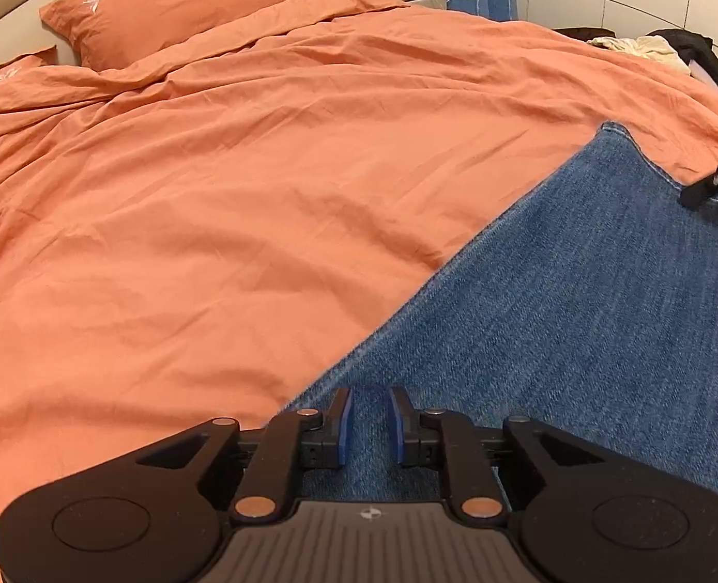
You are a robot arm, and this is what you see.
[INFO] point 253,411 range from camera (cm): 16.6
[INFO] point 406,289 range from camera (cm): 20.1
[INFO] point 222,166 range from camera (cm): 29.7
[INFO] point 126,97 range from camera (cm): 44.3
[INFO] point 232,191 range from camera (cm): 26.6
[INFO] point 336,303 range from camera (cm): 20.1
